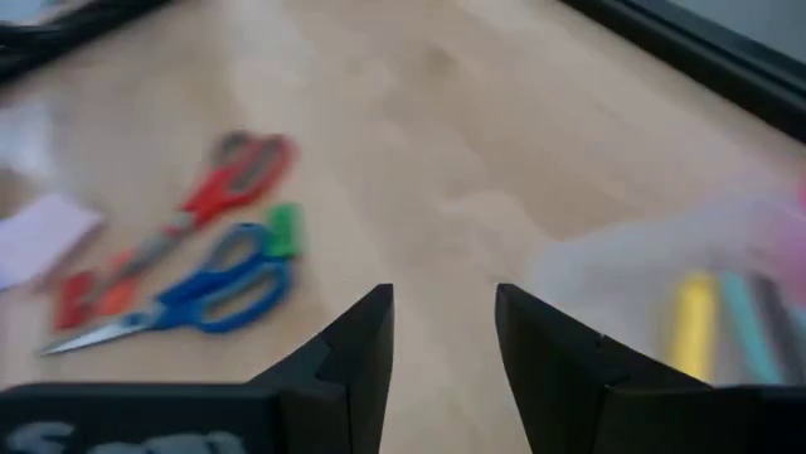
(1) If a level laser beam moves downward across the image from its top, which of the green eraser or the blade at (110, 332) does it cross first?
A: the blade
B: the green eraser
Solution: B
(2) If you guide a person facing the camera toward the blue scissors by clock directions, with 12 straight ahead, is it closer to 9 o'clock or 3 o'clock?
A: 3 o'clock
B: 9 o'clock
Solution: A
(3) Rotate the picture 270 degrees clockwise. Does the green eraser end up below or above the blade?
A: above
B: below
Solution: A
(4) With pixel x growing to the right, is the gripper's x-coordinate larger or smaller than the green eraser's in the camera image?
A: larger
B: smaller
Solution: A
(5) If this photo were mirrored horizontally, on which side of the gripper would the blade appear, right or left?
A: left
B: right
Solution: B
